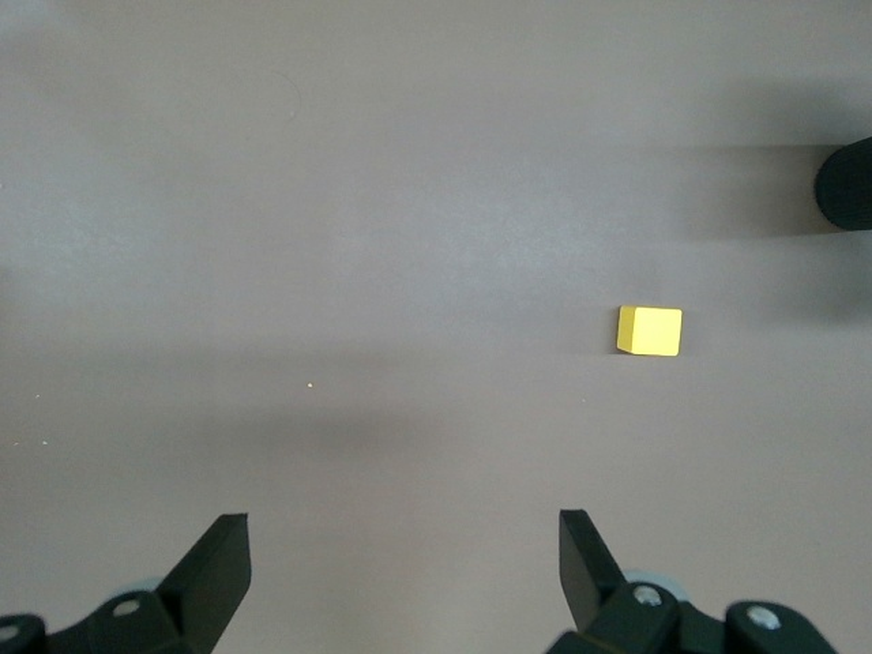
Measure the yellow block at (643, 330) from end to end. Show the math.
True size: about 6.2 cm
Edges: (619, 329), (680, 332)
Size in the image = sqrt((680 - 619)^2 + (332 - 329)^2) = 61 px
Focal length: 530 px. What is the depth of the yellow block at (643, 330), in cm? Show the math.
Distance from the camera = focal length * true size / size in the image = 530 * 6.2 / 61 = 53.9 cm
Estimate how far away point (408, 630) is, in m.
0.623
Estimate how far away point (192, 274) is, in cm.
58.8
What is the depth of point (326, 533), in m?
0.613
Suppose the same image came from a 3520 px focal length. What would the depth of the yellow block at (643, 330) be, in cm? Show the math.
Distance from the camera = focal length * true size / size in the image = 3520 * 6.2 / 61 = 357.8 cm
